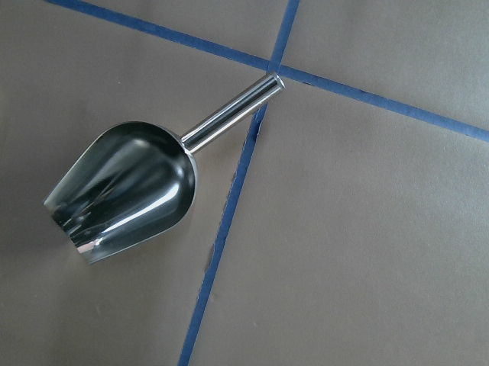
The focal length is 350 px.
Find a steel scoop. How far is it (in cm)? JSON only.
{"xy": [130, 191], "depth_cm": 30.9}
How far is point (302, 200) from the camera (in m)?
0.342
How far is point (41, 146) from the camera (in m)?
0.329
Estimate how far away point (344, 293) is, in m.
0.350
